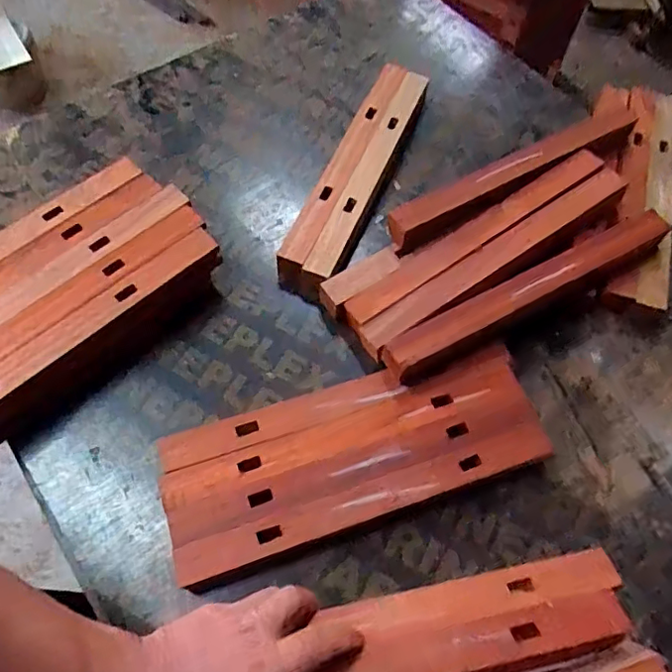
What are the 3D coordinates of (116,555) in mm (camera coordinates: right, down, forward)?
(-182, 182, 465)

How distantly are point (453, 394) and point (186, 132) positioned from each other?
46.4 cm

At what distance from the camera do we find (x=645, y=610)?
467 millimetres

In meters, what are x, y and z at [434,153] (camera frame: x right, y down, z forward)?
(0.121, -0.225, 0.692)

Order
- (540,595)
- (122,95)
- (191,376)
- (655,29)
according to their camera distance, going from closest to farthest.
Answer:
1. (540,595)
2. (191,376)
3. (122,95)
4. (655,29)

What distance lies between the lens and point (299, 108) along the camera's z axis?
2.419 ft

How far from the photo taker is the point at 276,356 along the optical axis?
0.557 m

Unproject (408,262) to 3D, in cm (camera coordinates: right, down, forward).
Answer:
(7.5, -7.6, 57.5)

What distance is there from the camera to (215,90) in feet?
2.406

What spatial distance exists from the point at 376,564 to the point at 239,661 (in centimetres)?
15.9

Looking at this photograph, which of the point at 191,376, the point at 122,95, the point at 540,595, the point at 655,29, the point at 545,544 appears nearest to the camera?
the point at 540,595

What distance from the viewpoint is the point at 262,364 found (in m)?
0.554

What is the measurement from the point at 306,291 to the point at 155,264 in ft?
0.491

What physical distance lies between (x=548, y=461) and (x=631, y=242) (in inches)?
9.63

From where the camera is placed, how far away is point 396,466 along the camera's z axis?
48.0 cm

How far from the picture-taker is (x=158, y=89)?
720 millimetres

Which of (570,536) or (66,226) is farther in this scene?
(66,226)

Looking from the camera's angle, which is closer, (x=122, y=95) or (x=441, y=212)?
(x=441, y=212)

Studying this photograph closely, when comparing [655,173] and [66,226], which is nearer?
[66,226]

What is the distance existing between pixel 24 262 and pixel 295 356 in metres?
0.270

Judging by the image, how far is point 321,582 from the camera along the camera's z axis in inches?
18.17

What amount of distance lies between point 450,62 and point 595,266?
416 millimetres

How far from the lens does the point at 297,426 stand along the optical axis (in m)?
0.490
